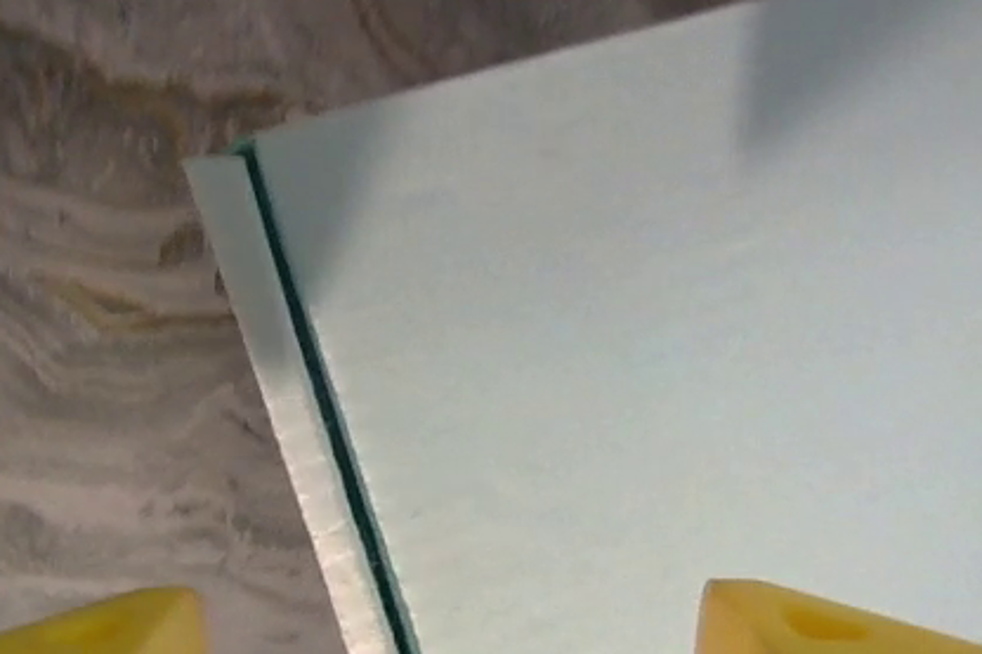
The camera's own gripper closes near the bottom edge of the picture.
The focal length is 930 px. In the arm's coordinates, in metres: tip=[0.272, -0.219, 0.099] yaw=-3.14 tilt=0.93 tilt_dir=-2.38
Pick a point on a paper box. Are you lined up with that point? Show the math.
Paper box: pixel (619, 322)
Where the gripper would land if lowered straight down: (89, 549)
Offset right in the picture ≈ 0.032 m
Offset up in the picture ≈ 0.034 m
Picture right, in the arm's axes = (cos(yaw), sin(yaw)) = (cos(-3.14), sin(-3.14)) = (-1.000, -0.002)
Picture up, in the arm's axes = (-sin(yaw), cos(yaw)) = (0.002, -1.000)
Move = offset right * picture right + offset up * picture up = 0.032 * (-1.000, -0.002) + 0.034 * (0.002, -1.000) = (-0.032, -0.034) m
Goal = tip + move = (0.272, -0.219) + (-0.032, -0.034) = (0.240, -0.253) m
Length of the move = sqrt((-0.032)^2 + (-0.034)^2) = 0.047 m
Lined up (within 0.02 m)? 0.047 >= 0.02, so no
